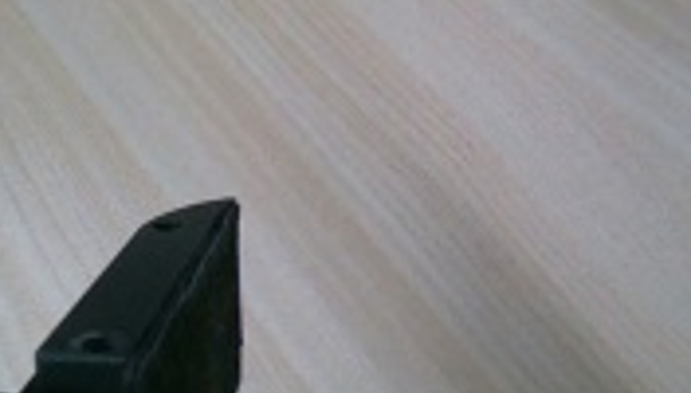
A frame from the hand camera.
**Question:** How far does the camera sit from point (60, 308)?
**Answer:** Approximately 18.8 centimetres.

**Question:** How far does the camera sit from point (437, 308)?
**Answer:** Approximately 16.6 centimetres.

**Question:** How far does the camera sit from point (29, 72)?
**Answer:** Approximately 21.1 centimetres.

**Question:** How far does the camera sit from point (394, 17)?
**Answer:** Approximately 19.0 centimetres.

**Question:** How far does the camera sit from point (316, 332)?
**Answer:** Approximately 17.1 centimetres.

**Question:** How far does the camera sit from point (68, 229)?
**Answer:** Approximately 19.4 centimetres.

